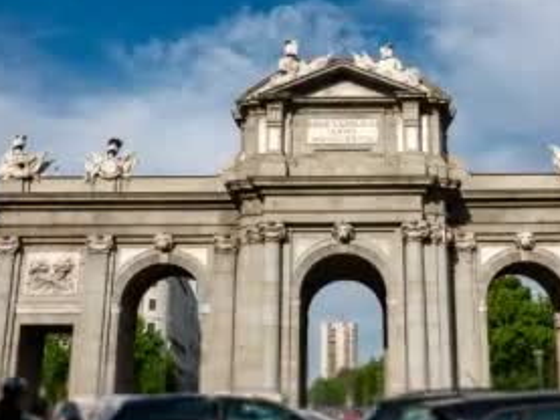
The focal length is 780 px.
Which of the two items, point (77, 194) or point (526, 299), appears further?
point (526, 299)

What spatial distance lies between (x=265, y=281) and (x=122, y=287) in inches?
264

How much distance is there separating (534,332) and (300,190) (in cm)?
4077

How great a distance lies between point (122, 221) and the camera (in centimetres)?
3422

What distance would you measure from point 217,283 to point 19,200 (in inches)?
370

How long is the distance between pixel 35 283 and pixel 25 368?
3536 millimetres

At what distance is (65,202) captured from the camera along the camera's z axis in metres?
34.5

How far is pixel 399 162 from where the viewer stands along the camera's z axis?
31.6m

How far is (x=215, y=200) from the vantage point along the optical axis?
33570mm

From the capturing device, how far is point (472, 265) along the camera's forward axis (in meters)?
32.0

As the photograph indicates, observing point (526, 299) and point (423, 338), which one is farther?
point (526, 299)

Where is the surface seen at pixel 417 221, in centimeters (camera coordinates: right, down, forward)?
(537, 43, 3028)

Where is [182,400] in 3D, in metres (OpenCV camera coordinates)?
(-1.73, 3.45, 14.58)

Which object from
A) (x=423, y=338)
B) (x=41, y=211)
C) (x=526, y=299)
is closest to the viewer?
(x=423, y=338)

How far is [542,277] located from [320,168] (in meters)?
10.9

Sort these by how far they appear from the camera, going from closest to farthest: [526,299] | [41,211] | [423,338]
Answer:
[423,338], [41,211], [526,299]

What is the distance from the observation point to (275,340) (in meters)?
30.2

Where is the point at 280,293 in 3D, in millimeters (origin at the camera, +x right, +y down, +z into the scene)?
(35, 3231, 30611)

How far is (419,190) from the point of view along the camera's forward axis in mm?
30510

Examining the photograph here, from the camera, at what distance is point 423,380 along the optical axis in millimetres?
28877

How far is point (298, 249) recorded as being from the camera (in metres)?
31.3

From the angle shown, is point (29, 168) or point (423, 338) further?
point (29, 168)

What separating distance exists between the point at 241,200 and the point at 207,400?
1817 cm
